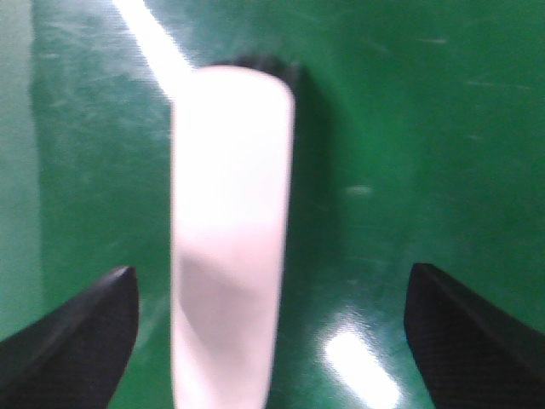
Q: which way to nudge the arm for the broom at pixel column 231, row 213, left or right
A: I'd say left.
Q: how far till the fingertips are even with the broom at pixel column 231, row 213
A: Around 1.1 inches to go.
